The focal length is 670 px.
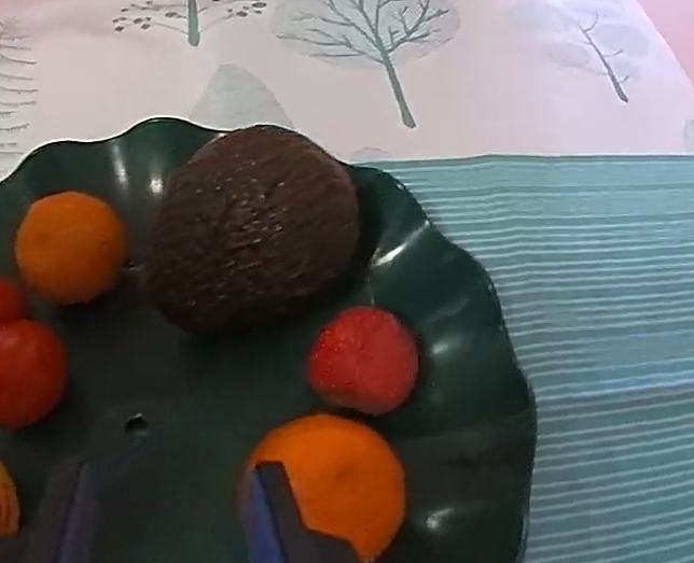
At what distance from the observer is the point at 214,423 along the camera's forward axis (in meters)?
0.20

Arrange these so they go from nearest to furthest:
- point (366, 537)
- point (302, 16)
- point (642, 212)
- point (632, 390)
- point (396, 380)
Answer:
point (366, 537) → point (396, 380) → point (632, 390) → point (642, 212) → point (302, 16)

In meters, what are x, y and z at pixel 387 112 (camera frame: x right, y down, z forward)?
(0.021, -0.076, 0.294)

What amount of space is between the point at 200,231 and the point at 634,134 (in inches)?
8.70

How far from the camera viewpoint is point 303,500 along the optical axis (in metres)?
0.16

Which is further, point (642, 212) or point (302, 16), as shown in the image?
point (302, 16)

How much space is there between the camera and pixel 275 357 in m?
0.22

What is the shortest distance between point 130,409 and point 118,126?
14.4cm

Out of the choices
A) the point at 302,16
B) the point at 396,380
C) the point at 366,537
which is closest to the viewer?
the point at 366,537

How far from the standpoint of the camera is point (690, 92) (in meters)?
0.32

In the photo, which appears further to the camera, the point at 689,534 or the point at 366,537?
the point at 689,534

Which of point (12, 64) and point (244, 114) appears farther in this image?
point (12, 64)

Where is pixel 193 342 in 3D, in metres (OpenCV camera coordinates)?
(-0.052, 0.021, 0.218)

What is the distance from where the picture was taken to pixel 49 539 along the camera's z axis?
3.17 inches

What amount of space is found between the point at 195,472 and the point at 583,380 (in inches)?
5.48

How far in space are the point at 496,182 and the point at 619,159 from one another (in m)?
0.07

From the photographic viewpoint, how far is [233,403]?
0.21m

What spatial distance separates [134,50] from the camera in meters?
0.32

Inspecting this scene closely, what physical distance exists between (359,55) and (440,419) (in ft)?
0.63

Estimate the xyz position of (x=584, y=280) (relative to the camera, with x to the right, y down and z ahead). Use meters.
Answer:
(0.095, -0.001, 0.250)

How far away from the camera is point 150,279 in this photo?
202mm

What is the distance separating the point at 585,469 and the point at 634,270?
0.09m

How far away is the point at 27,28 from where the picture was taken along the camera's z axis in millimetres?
330
